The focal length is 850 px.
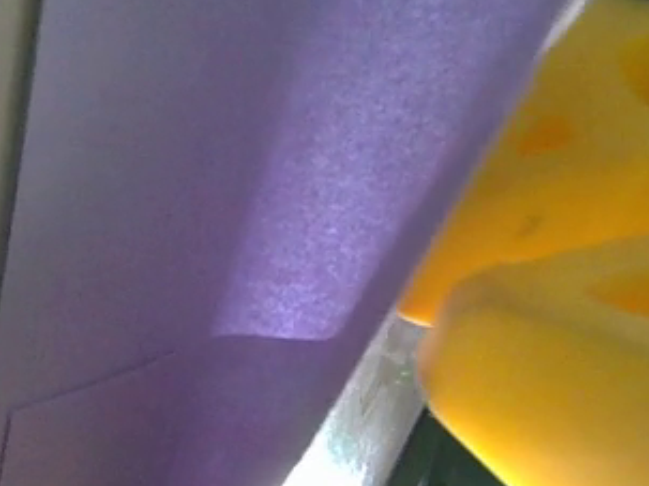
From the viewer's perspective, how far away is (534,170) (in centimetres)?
8.0

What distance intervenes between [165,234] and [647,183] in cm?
4.3

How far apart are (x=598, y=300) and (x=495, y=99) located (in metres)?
0.019

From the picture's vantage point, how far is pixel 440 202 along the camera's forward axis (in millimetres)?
78

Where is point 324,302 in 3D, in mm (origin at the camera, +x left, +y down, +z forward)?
(0, 6, 83)

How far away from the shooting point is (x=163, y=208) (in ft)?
0.243

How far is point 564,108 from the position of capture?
8.5 cm

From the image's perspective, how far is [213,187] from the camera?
7.6cm

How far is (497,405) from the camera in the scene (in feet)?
0.246

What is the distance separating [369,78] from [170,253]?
0.92 inches

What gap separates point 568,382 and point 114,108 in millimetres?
42

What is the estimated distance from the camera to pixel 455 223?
0.082 m

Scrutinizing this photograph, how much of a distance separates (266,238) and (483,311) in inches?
0.84

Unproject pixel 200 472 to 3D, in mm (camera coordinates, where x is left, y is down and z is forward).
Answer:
(13, 25, 90)

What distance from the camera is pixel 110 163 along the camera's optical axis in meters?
0.068

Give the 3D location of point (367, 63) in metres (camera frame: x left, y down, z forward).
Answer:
(-0.003, -0.015, 0.073)

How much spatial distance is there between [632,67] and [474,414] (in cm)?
3.9

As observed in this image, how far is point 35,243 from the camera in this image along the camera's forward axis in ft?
0.209
